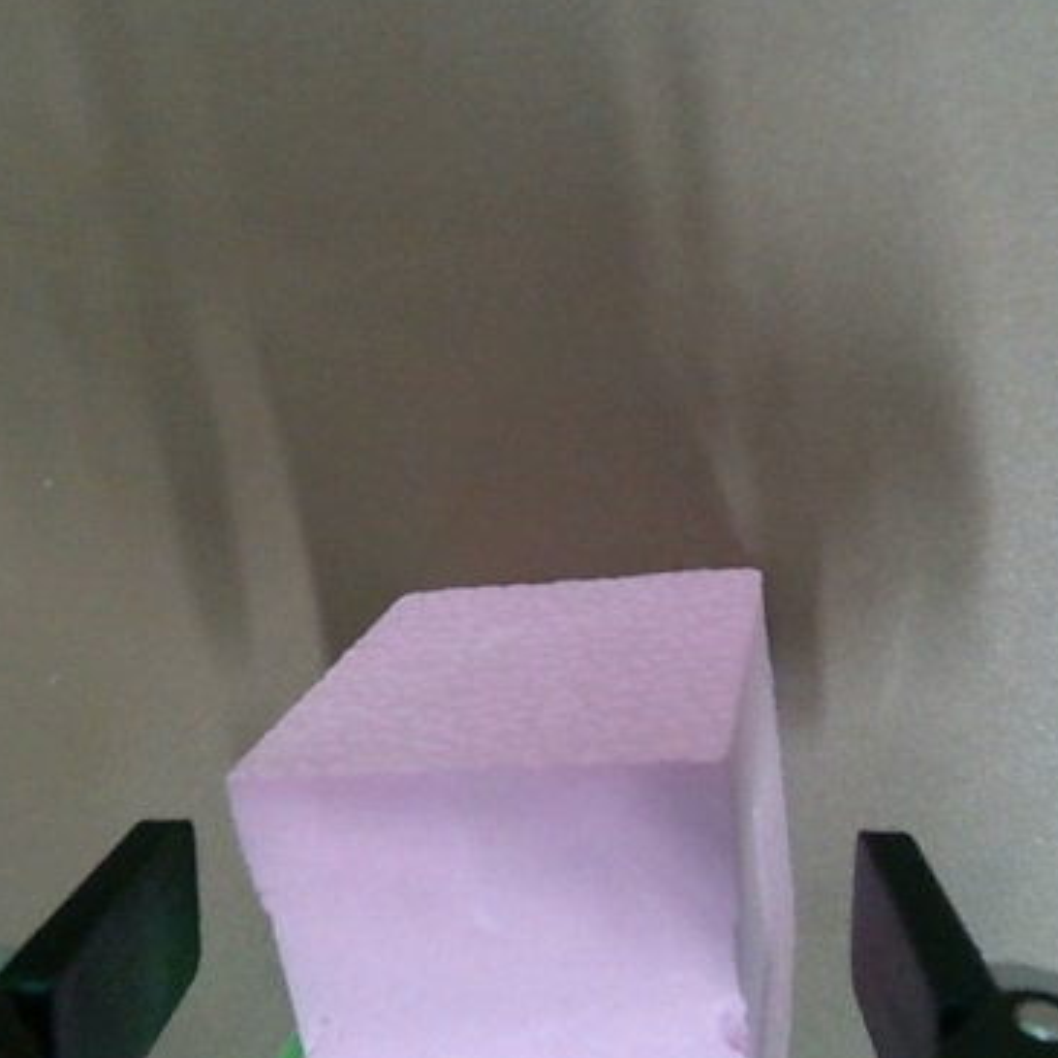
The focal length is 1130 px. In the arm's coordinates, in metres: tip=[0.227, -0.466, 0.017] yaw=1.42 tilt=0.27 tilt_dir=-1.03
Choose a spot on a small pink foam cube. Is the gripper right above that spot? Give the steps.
Small pink foam cube: pixel (536, 890)
Going straight down, the gripper lands at: (528, 888)
Gap right in the picture: about 0.012 m
Gap up in the picture: about 0.026 m
Picture right, in the arm's axes = (cos(yaw), sin(yaw)) = (cos(1.42), sin(1.42)) = (0.150, 0.989)
Picture up, in the arm's axes = (-sin(yaw), cos(yaw)) = (-0.989, 0.150)
Move = gap right * picture right + gap up * picture up = 0.012 * (0.150, 0.989) + 0.026 * (-0.989, 0.150) = (-0.024, 0.016) m
New position = tip + move = (0.227, -0.466) + (-0.024, 0.016) = (0.203, -0.450) m
Distance to move = sqrt((-0.024)^2 + 0.016^2) = 0.029 m
Lined up (within 0.02 m)? 0.029 >= 0.02, so no
